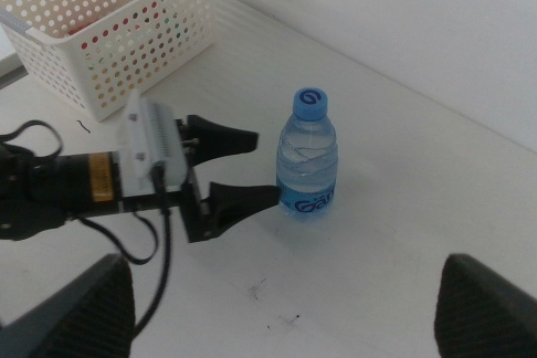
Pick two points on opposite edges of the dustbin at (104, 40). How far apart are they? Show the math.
True size ≈ 28.3 cm
Opposite edges: (10, 40), (214, 40)
Size in the image = 214 - 10 = 204 px
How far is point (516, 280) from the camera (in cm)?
50.5
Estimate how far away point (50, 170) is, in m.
0.394
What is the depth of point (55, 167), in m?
0.398
